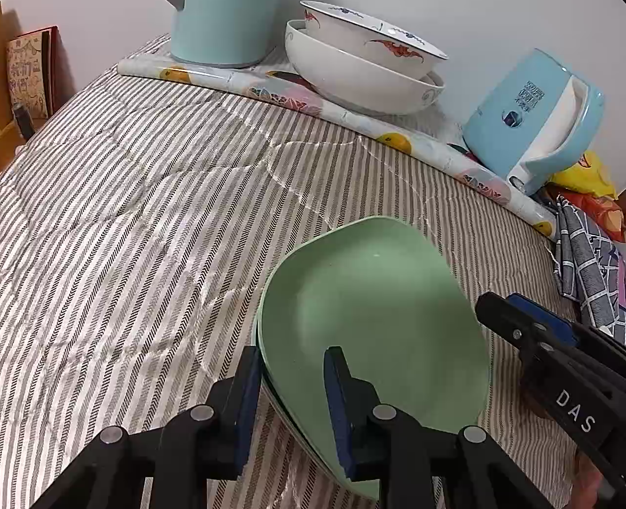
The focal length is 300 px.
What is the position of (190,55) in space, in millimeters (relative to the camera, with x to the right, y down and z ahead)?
(-139, -241, 282)

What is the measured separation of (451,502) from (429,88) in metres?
0.316

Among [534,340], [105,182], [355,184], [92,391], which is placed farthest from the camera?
[355,184]

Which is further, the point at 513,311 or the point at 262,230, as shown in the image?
the point at 262,230

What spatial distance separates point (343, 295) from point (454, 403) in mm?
101

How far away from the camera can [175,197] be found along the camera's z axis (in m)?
0.202

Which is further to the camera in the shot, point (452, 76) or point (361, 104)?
point (452, 76)

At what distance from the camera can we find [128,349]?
0.467 feet

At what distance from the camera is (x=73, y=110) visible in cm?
21.8

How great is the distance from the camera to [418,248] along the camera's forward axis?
193 millimetres

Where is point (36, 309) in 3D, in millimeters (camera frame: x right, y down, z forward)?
(-177, 31, 131)

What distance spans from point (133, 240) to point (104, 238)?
0.074ft

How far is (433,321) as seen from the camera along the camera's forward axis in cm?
18.6

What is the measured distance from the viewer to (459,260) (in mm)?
256

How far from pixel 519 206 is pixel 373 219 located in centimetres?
26.3

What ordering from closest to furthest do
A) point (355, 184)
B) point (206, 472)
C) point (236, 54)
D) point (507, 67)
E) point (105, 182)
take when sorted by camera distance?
point (206, 472)
point (105, 182)
point (355, 184)
point (236, 54)
point (507, 67)

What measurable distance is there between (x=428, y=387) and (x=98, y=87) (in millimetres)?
431

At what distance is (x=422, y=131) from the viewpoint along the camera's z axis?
0.356 metres

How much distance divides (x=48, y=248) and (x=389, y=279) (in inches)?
9.38

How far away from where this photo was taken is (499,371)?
0.687 feet

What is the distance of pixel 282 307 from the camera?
0.144 meters

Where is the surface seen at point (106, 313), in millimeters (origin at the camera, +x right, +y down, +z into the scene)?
(-123, 33, 148)
